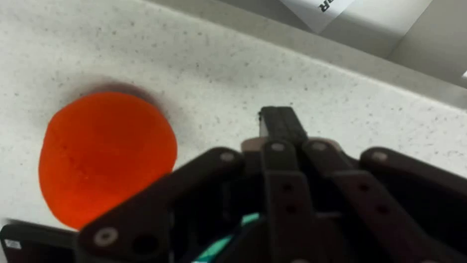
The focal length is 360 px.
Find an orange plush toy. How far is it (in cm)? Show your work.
Location: (108, 152)
Endpoints: (40, 187), (160, 112)
Apparent span = sqrt((160 - 40)^2 + (187 - 112)^2) = 142 px
Actual span ≈ 7.8 cm
Depth = focal length * actual span / apparent span = 360 * 7.8 / 142 = 19.8 cm
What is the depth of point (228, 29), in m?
0.20
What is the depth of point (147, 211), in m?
0.10
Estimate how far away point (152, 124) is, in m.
0.21
